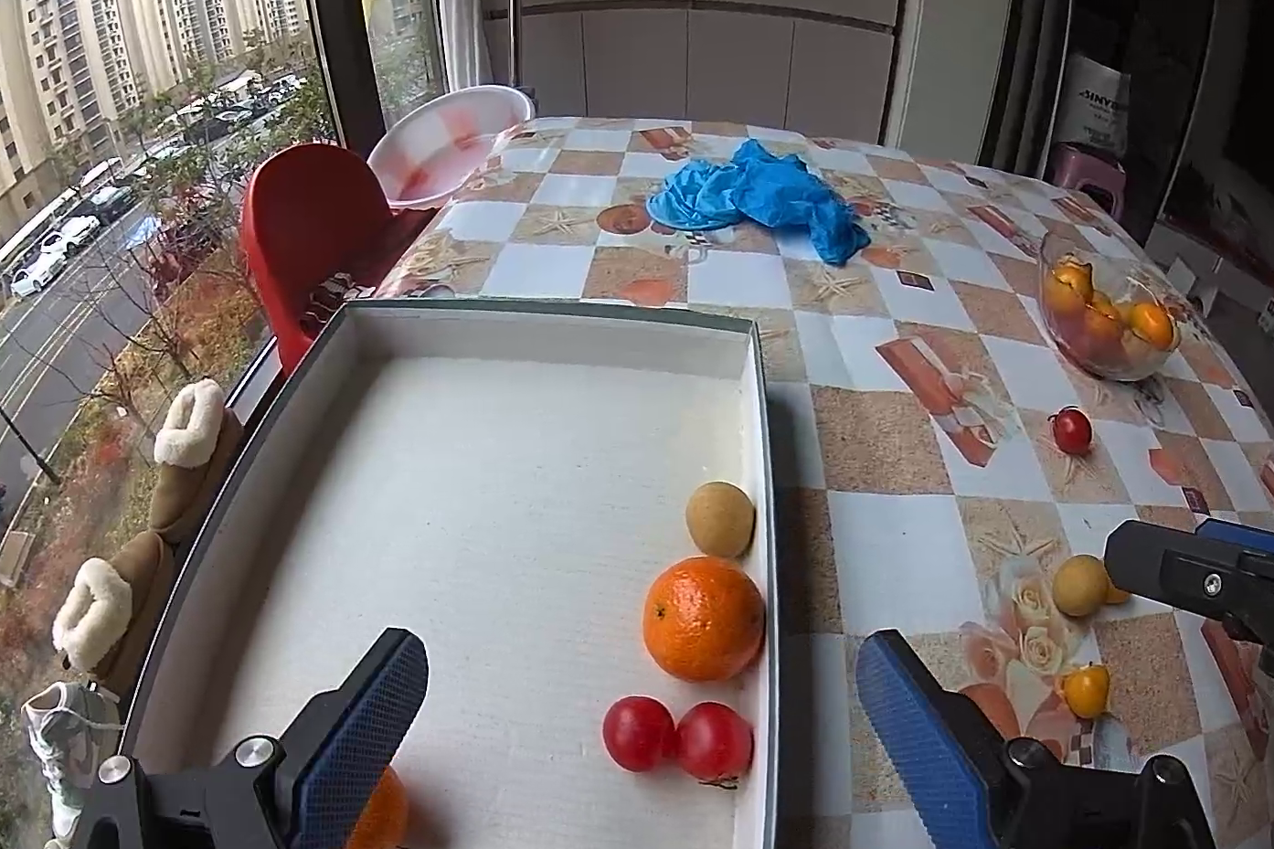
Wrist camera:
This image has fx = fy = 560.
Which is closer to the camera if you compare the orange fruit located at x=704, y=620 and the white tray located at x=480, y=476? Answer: the orange fruit
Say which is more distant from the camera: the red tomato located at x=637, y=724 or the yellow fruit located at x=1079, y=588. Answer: the yellow fruit
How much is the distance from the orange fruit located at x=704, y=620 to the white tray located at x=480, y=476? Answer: approx. 11.9 centimeters
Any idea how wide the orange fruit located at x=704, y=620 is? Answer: approx. 3.6 centimeters
